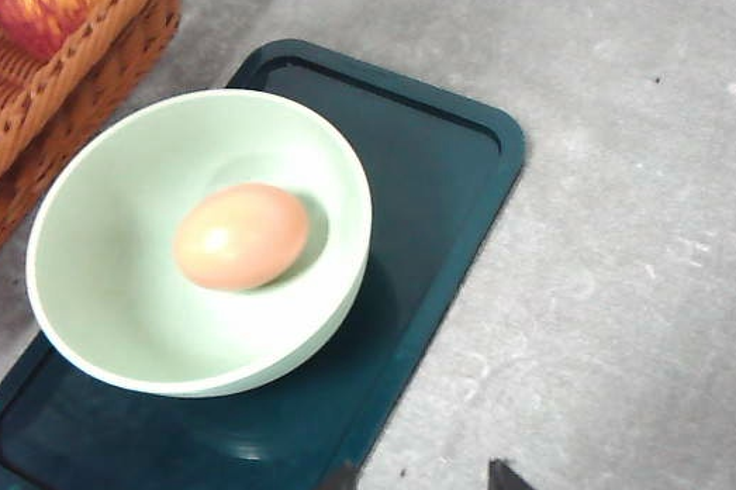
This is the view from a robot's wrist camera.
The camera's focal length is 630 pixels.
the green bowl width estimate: 13 cm
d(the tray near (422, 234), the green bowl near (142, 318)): 13 cm
